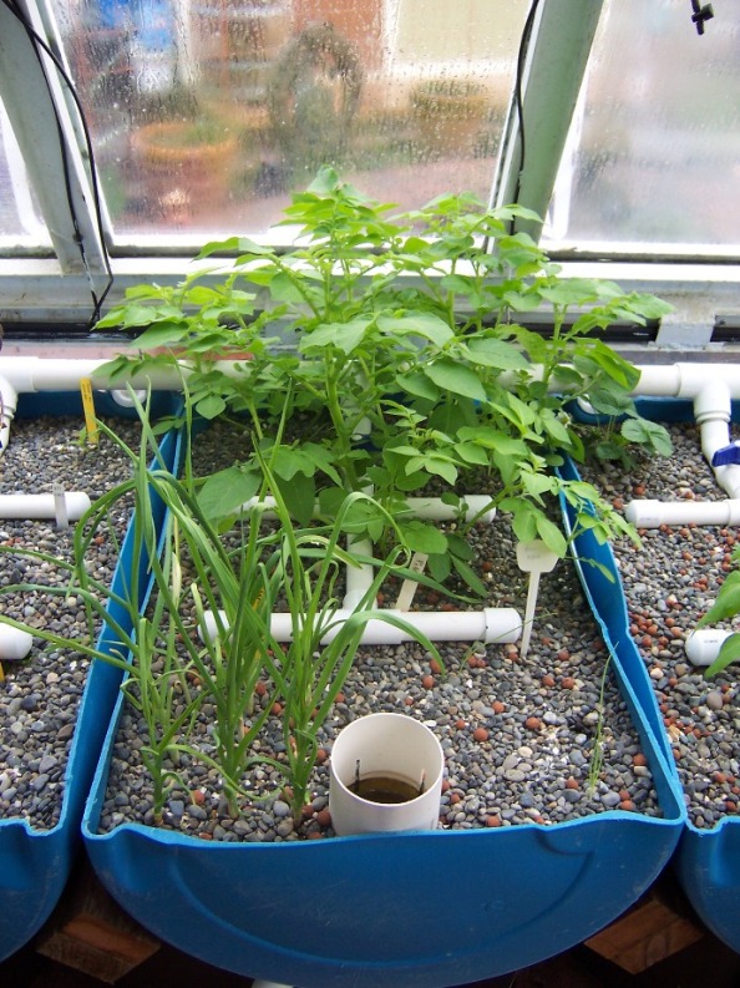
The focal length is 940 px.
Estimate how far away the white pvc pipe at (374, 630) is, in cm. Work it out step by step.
Edge pixels: (206, 628), (522, 626)
Physical span ≈ 37.2 cm
Apparent span = √((522 - 206)² + (628 - 626)²) = 316 px
Depth = focal length × physical span / apparent span = 940 × 37.2 / 316 = 110.7 cm
